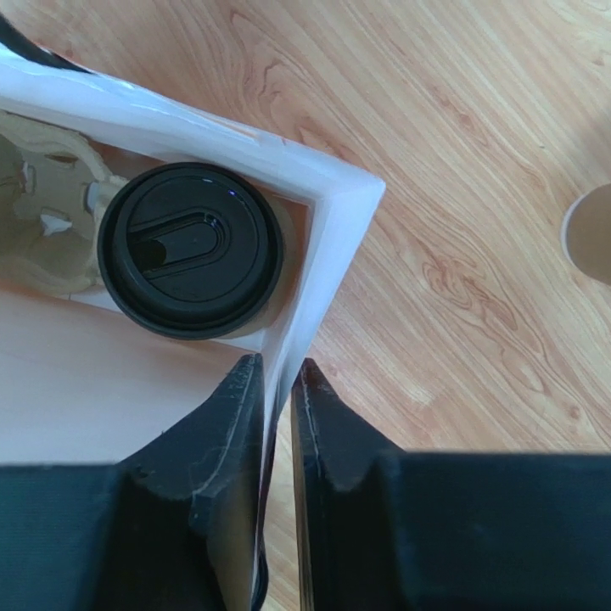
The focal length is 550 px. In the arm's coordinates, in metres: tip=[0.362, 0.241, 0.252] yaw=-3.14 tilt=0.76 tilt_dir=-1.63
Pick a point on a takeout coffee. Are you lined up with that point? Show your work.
Takeout coffee: at (188, 250)
Spot straight below the gripper: (259, 286)
Gap right in the picture ~ -0.028 m
Gap up in the picture ~ 0.030 m
Picture right, in the arm's axes = (cos(yaw), sin(yaw)) = (cos(-3.14), sin(-3.14)) = (-1.000, -0.002)
Picture up, in the arm's axes = (-sin(yaw), cos(yaw)) = (0.002, -1.000)
Move = gap right * picture right + gap up * picture up = -0.028 * (-1.000, -0.002) + 0.030 * (0.002, -1.000) = (0.028, -0.030) m
Goal = tip + move = (0.362, 0.241) + (0.028, -0.030) = (0.390, 0.211) m
Length of the move = sqrt(0.028**2 + (-0.030)**2) = 0.041 m
Lined up (within 0.02 m)? 0.041 >= 0.02, so no
